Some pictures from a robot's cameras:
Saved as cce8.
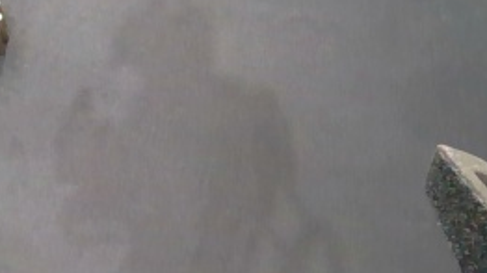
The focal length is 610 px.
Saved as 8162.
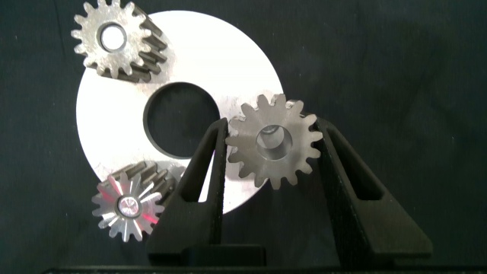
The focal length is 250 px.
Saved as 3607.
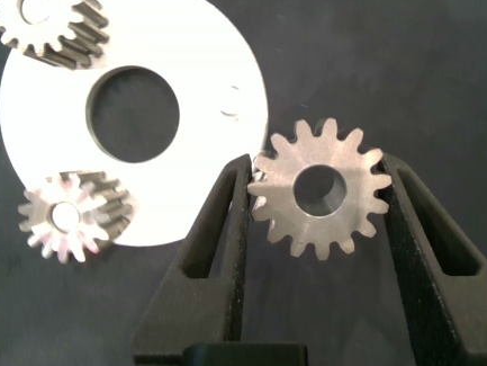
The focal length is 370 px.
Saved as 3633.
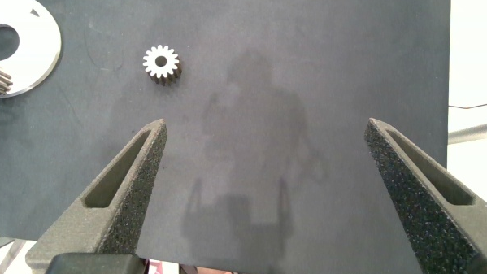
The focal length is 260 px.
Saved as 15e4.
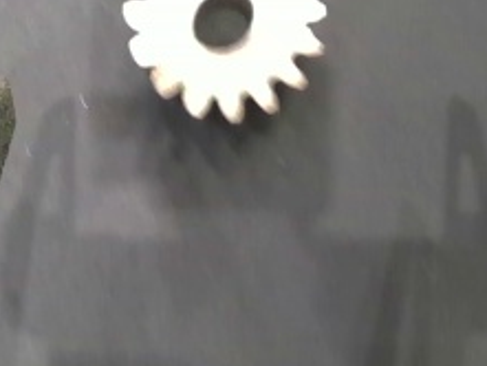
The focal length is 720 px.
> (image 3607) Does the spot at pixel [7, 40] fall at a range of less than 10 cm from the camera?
No.
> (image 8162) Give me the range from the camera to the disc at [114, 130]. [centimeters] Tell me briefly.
Close to 16.3 cm.
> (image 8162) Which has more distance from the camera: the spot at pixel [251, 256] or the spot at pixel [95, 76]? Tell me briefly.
Looks like the spot at pixel [95, 76].
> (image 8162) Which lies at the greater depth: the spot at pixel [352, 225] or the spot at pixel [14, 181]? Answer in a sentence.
The spot at pixel [14, 181] lies farther out.
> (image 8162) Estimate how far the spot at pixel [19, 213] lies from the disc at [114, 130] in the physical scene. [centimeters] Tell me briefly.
Straight line: 9.8 cm.
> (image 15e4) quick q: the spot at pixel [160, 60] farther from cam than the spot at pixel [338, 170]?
No.
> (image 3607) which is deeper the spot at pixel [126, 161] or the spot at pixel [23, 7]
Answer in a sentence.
The spot at pixel [126, 161] is more distant.
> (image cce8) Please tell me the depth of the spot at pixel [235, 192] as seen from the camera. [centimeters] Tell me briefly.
Approximately 34.1 cm.
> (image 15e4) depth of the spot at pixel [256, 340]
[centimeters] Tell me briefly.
About 19.1 cm.
